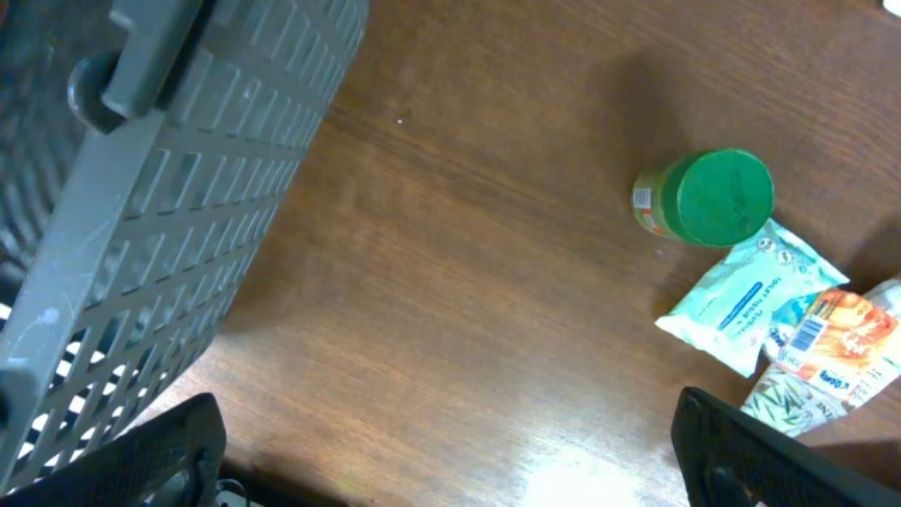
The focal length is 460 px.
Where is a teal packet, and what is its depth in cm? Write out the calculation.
Pixel: (770, 272)
Endpoints: (701, 350), (808, 246)
Apparent size = sqrt((808 - 701)**2 + (350 - 246)**2) = 149 px
Physical size ~ 11.6 cm
Distance = focal length * physical size / apparent size = 460 * 11.6 / 149 = 35.8 cm
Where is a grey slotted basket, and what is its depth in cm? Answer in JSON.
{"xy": [179, 180], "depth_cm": 17.6}
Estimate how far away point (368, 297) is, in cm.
39.7
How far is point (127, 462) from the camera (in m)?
0.068
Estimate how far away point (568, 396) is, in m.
0.410
